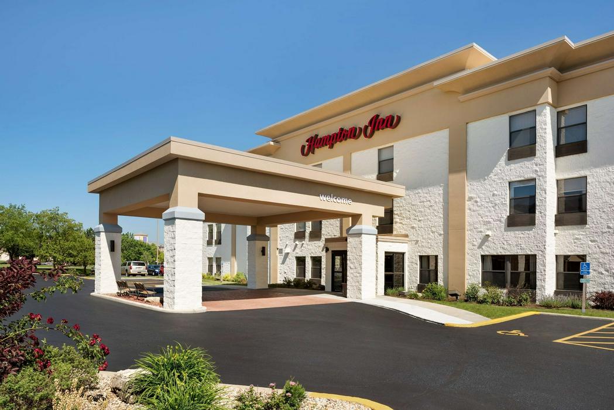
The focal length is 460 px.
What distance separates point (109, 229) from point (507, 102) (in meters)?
21.2

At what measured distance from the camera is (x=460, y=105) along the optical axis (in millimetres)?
24641

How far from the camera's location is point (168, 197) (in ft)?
58.0

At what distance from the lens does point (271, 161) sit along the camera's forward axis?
61.2 ft

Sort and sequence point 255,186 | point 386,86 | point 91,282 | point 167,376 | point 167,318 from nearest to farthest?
point 167,376, point 167,318, point 255,186, point 386,86, point 91,282

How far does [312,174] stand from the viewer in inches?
802

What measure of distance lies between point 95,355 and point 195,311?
9044mm

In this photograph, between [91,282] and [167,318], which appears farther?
[91,282]

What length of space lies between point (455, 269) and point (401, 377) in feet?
55.1

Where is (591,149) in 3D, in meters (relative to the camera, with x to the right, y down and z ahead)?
(12.77, -2.48, 20.53)

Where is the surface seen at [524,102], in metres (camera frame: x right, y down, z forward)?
(10.39, -4.89, 21.88)

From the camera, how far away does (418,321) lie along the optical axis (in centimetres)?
1598

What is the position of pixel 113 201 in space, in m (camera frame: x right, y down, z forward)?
(-9.58, -0.16, 22.62)

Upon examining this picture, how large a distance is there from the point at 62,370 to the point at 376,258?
19.6 m

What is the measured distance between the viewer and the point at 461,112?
24547 mm

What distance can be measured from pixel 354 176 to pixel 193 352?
16373 millimetres

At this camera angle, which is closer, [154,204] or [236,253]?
[154,204]

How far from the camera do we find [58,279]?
6.80m

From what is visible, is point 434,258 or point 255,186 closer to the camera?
point 255,186

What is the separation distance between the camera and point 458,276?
23922 mm

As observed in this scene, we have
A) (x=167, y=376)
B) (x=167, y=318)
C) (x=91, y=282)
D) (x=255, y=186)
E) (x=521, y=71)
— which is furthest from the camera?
(x=91, y=282)

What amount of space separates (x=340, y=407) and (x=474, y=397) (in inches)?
92.9

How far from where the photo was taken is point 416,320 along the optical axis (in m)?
16.4
